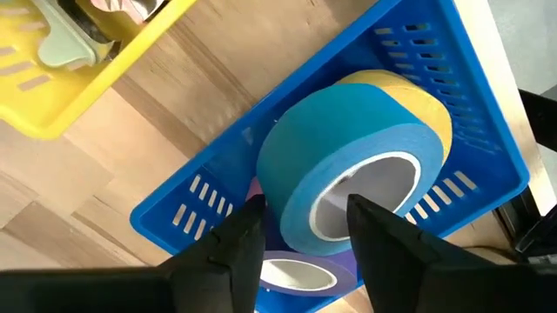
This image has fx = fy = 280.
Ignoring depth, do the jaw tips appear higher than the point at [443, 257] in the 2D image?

yes

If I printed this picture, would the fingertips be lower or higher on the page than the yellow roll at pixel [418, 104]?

lower

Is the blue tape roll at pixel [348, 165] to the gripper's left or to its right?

right

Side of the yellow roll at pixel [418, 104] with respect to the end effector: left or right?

right

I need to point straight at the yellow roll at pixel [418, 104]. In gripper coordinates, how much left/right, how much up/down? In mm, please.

46 millimeters right; 35 millimeters up

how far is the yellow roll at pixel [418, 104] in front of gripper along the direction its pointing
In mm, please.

22 millimeters

